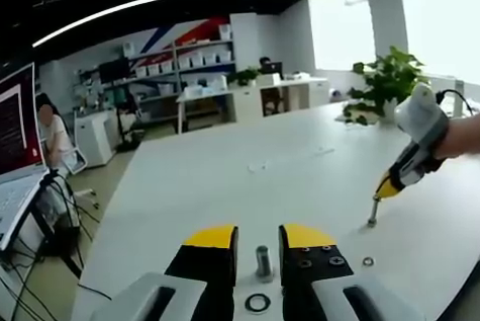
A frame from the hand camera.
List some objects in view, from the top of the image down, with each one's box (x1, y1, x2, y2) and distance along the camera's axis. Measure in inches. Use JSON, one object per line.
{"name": "green potted plant", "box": [344, 46, 426, 125], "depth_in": 30.6}
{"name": "white storage bin", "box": [191, 52, 204, 68], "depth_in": 202.6}
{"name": "white storage bin", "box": [204, 53, 217, 66], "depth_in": 207.1}
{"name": "white storage bin", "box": [178, 56, 191, 70], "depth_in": 200.0}
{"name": "green potted plant", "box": [228, 67, 260, 86], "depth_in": 136.7}
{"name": "white desk", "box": [176, 77, 329, 135], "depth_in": 121.9}
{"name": "white storage bin", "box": [159, 83, 174, 96], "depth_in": 204.1}
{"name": "white cabinet", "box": [229, 87, 263, 123], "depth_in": 121.9}

